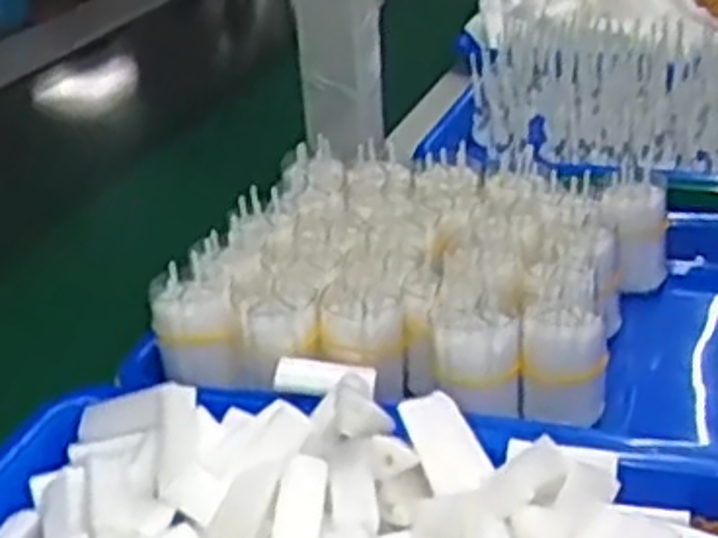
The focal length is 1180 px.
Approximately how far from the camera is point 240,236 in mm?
616

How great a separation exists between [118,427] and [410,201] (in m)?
0.217

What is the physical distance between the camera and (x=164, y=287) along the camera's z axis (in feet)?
1.857

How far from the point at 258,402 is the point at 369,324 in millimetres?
61

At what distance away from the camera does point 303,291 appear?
0.560 metres

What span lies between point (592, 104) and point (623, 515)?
54.7 centimetres

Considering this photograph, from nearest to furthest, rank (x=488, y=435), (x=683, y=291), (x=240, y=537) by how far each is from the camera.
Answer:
(x=240, y=537) → (x=488, y=435) → (x=683, y=291)

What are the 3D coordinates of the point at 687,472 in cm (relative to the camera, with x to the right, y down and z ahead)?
(13.5, 8.4, 47.4)

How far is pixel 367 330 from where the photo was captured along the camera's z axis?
0.539 m

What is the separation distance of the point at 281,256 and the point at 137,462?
13.9 cm

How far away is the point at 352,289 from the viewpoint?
1.845ft

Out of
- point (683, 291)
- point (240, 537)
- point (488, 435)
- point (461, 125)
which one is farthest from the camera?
point (461, 125)

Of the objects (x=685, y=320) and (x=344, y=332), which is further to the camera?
(x=685, y=320)

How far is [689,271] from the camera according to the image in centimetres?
70.2

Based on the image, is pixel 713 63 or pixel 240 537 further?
pixel 713 63

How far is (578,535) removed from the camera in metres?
0.434

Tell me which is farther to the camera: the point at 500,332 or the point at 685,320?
the point at 685,320

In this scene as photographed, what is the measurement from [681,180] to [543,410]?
290mm

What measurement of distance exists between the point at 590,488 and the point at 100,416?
0.218 meters

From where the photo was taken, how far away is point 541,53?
1.064 metres

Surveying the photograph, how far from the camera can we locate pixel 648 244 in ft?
2.148

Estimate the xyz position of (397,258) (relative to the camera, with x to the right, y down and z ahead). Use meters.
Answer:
(0.019, -0.005, 0.590)

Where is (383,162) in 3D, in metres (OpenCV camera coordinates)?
(0.015, -0.063, 0.703)
